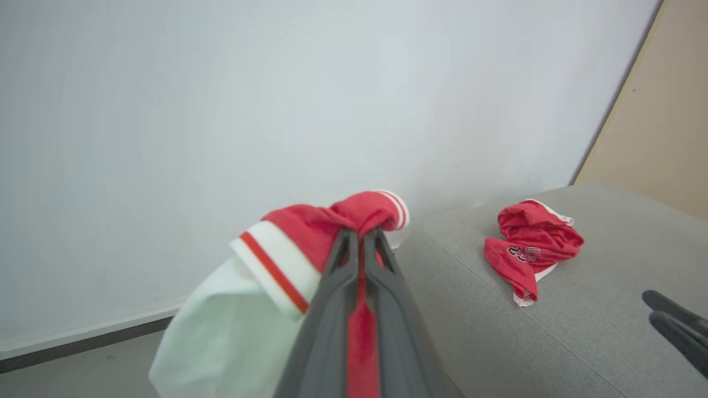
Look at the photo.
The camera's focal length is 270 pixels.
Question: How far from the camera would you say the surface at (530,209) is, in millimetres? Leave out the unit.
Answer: 499

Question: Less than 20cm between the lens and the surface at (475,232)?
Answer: No

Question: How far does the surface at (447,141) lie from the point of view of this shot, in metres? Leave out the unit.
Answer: 0.863

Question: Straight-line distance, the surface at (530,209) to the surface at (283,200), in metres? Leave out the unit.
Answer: 0.533

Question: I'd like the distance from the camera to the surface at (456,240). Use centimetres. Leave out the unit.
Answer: 58.2

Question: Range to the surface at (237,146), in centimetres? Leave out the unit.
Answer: 55.7

